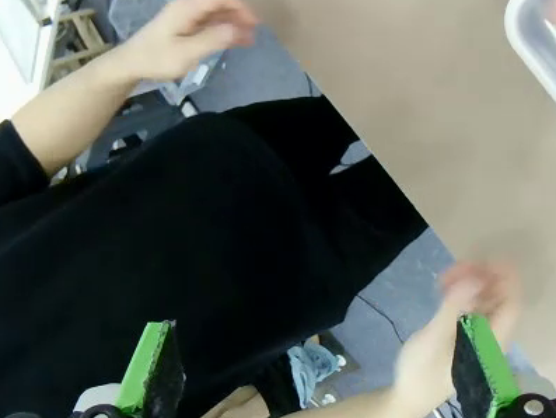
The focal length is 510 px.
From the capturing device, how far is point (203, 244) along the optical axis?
1.749 feet

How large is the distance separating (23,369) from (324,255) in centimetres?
39.0

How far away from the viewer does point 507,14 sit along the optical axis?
0.32 meters

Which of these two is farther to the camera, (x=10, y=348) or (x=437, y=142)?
(x=437, y=142)

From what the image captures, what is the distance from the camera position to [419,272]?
1687 millimetres

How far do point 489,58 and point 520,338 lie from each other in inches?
12.07

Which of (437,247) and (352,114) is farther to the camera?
(437,247)

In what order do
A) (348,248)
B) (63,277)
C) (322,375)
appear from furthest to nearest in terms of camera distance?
(322,375) > (348,248) > (63,277)

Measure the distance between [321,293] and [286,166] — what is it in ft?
0.56

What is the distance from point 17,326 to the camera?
40.2 cm

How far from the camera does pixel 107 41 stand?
2.14 m

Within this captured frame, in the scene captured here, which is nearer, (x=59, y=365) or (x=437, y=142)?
(x=59, y=365)

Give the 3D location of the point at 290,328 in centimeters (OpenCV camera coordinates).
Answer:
(1.4, 14.4, 59.9)

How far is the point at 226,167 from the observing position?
0.60 m

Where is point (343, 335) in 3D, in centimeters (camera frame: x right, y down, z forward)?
(28.0, 54.7, 212.9)

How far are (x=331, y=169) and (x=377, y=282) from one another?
1176mm

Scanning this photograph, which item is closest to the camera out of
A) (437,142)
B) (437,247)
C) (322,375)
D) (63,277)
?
(63,277)

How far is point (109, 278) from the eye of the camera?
1.513 ft

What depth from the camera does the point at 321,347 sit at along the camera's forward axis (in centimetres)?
217.8

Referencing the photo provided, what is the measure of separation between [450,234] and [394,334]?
150.8 cm

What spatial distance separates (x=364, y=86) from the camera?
50.0 centimetres

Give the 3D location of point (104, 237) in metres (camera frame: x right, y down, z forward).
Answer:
(-0.171, 0.029, 0.480)

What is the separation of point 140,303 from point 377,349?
173.0 centimetres
